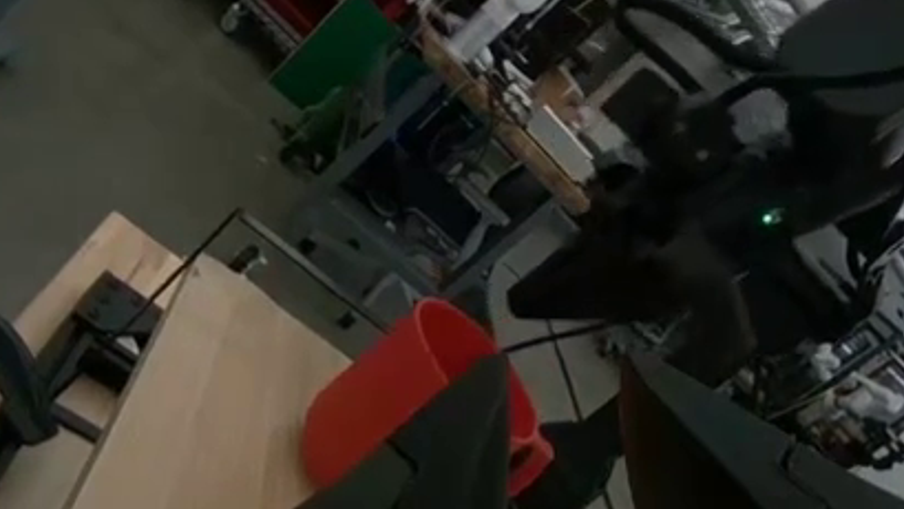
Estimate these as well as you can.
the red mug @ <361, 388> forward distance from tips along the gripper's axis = 19.9 cm
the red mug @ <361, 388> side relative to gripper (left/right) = left
